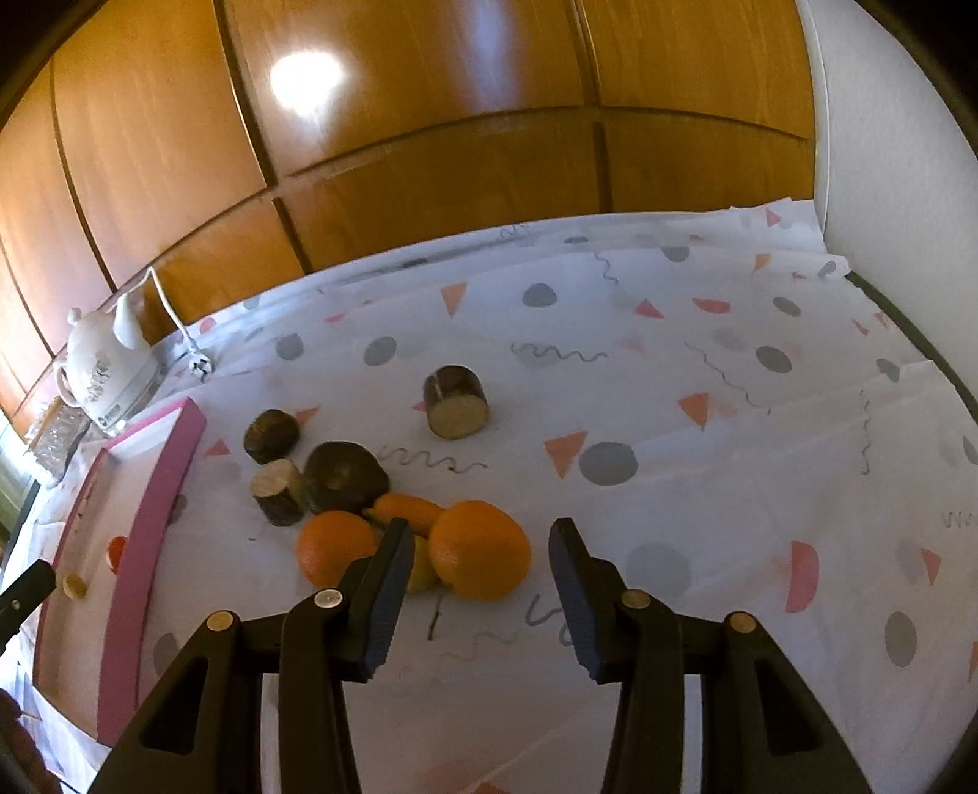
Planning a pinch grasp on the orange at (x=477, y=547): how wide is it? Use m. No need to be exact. Roughly 0.04 metres.
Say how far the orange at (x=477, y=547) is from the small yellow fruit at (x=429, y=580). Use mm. Roughly 33 millimetres.
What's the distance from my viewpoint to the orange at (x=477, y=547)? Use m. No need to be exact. Roughly 0.13 metres.
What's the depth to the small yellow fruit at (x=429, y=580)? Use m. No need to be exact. Roughly 0.15 metres.
